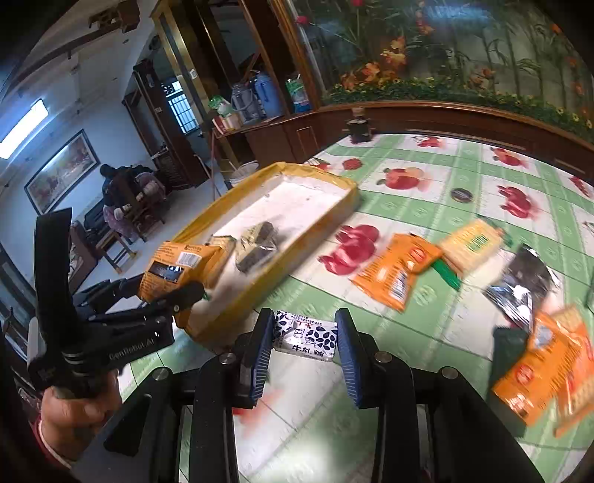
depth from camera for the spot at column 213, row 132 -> The distance between the camera and the spot at column 213, row 132 comes out to 1.78 m.
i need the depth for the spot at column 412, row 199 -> Judging by eye, the spot at column 412, row 199 is 0.30 m from the camera.
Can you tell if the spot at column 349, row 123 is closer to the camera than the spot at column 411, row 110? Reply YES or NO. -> YES.
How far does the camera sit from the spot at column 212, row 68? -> The picture puts the spot at column 212, row 68 at a depth of 1.44 m.
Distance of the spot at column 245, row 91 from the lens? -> In camera coordinates, the spot at column 245, row 91 has a depth of 1.31 m.
